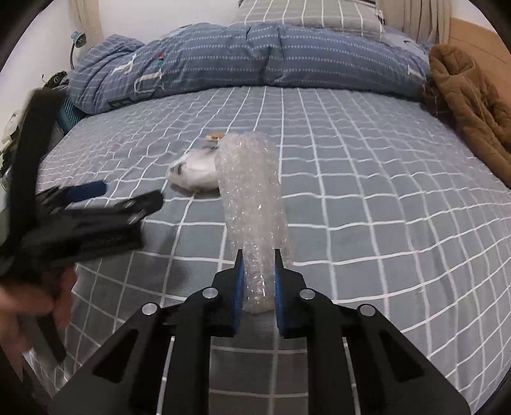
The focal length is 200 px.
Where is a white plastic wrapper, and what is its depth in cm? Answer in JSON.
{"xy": [251, 222], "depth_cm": 12.9}
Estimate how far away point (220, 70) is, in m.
0.48
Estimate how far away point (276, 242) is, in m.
0.12
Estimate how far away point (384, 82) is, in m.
0.46
